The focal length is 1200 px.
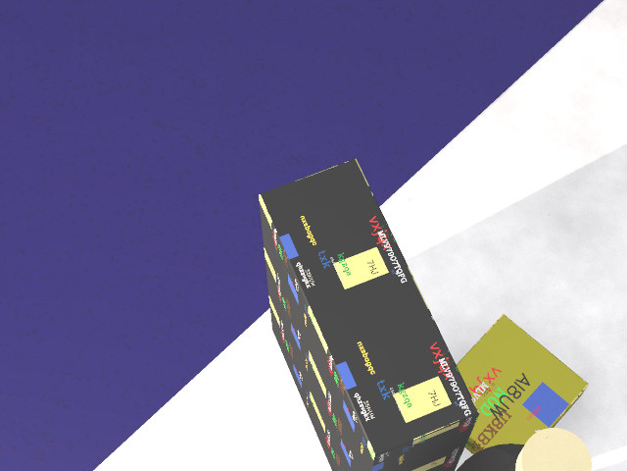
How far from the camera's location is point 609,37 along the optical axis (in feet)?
3.15

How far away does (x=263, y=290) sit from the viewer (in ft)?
5.20

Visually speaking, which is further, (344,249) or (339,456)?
(339,456)

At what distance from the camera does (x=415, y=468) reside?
666mm

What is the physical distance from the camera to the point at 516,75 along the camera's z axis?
1.72 metres

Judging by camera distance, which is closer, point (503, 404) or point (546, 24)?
point (503, 404)

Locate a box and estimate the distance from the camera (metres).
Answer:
[360,330], 0.625 metres

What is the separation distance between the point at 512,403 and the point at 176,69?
40.97 inches

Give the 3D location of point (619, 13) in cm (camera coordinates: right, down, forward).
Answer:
(24.7, -17.9, 96.8)

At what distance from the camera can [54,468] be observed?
4.880ft

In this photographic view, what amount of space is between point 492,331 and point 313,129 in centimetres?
89.4

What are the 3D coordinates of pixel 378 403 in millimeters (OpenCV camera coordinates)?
(33, 85, 609)

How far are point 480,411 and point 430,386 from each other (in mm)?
201

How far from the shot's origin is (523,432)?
79.7 cm

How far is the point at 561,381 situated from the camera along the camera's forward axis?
811 millimetres

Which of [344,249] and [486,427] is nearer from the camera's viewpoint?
[344,249]

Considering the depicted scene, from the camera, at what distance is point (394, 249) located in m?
0.64

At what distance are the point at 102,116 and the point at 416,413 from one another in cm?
117.2
